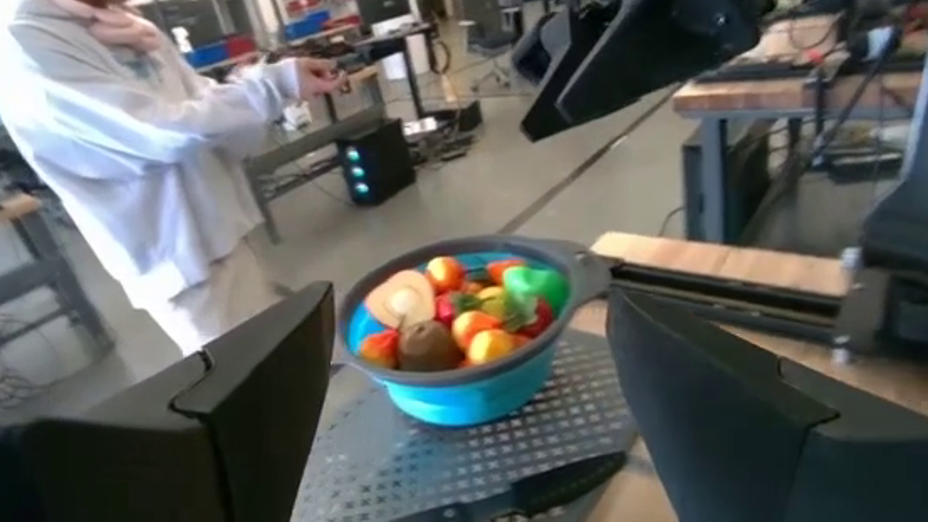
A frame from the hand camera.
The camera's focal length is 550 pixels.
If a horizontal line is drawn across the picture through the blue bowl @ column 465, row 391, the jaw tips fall above it.
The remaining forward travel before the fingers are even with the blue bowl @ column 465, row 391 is 213 mm.
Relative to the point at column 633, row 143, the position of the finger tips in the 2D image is lower.
